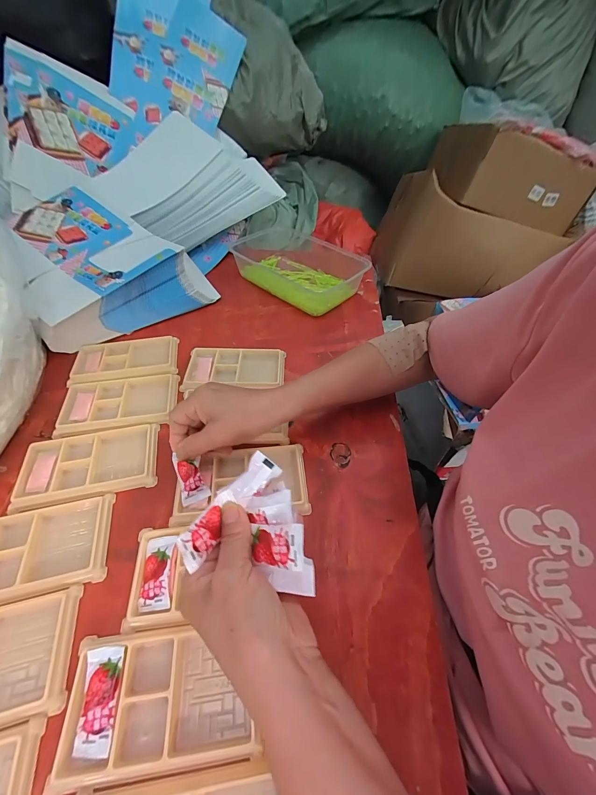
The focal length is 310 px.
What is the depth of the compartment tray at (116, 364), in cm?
44.7
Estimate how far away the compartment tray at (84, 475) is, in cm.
34.3
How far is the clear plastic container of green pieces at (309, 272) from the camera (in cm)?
58.7
